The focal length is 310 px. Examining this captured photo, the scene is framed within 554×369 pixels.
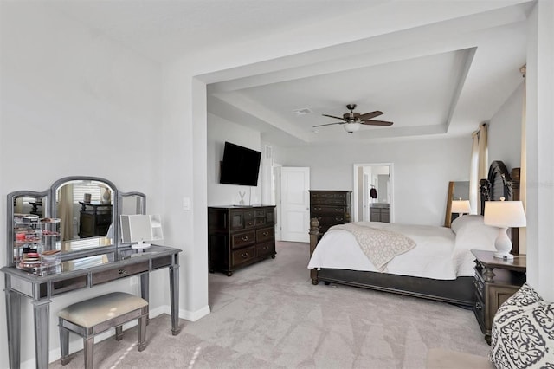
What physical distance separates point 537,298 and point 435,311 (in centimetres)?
202

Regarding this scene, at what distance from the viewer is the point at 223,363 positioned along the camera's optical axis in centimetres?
228

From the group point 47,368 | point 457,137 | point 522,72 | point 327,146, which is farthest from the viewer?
point 327,146

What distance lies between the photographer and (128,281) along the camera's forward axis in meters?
2.90

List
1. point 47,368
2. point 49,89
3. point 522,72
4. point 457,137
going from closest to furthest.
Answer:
1. point 47,368
2. point 49,89
3. point 522,72
4. point 457,137

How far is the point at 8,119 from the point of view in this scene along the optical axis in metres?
2.07

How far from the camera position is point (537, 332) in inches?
50.1

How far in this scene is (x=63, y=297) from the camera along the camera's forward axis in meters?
2.37

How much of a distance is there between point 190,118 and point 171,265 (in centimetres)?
144

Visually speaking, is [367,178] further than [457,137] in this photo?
Yes

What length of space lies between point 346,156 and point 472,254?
15.4ft

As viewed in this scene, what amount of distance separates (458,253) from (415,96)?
2.41m

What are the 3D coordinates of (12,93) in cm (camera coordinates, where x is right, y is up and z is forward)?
(-180, 61, 210)

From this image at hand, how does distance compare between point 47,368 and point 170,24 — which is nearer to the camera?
point 47,368

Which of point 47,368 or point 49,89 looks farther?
point 49,89

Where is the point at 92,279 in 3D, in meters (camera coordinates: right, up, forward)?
(-1.27, -0.65, 2.12)

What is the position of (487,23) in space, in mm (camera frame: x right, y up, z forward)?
(1448, 1103, 2119)

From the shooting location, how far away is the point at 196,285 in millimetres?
3135

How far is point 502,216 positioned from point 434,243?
3.32 ft

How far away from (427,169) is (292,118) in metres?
3.40

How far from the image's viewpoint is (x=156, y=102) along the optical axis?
322 centimetres

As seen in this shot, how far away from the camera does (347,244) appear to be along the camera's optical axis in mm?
3971

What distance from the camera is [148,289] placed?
2971 mm
